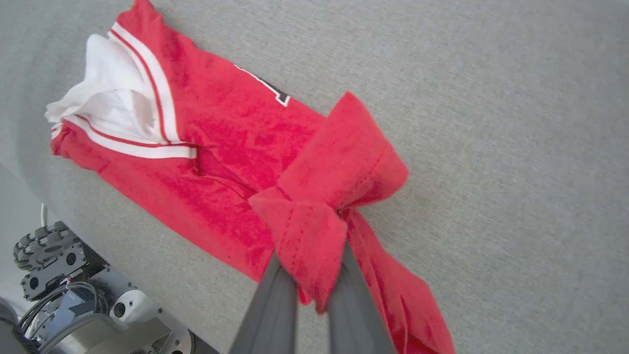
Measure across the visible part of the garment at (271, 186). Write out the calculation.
Actual size: about 14.6 cm
Edge pixels: (232, 266), (310, 109)
Size in pixels = sqrt((310 - 232)^2 + (266 - 109)^2) = 175 px
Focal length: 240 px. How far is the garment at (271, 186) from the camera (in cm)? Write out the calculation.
Distance = focal length * actual size / size in pixels = 240 * 14.6 / 175 = 20.0 cm
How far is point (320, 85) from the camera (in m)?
0.216
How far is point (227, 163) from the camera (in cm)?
20.7
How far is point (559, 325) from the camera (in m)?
0.164
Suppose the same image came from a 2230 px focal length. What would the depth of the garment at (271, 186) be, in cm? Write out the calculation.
Distance = focal length * actual size / size in pixels = 2230 * 14.6 / 175 = 186.0 cm
